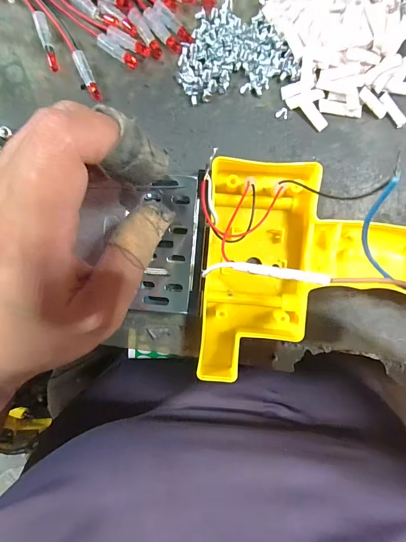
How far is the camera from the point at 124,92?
0.20 m

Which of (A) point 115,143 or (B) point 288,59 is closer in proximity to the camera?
(A) point 115,143

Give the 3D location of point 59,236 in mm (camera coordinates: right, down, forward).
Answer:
(-50, -12, 112)

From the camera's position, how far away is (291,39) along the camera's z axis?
0.19m

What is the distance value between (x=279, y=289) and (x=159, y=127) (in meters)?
0.12

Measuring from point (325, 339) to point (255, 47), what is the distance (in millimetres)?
182

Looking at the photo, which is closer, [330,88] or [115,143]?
[115,143]

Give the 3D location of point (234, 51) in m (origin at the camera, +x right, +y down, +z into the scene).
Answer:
(0.018, -0.127, 0.194)

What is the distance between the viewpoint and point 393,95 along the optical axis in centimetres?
20.1

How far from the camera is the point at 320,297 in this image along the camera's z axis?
0.684 feet

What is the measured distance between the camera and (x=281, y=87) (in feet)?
0.66

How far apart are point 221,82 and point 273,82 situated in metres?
0.03

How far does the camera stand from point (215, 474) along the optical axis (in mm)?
147

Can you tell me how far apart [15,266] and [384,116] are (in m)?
0.22

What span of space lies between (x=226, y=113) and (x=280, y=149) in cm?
4.0

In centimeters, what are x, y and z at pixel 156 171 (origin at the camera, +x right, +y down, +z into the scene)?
(-1.9, -3.9, 13.0)

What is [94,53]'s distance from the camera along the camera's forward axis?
19.6 cm

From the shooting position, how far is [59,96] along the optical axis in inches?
7.73

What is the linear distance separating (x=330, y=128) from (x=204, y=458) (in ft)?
0.66

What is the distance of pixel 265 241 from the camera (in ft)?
0.66

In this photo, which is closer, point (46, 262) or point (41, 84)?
point (46, 262)
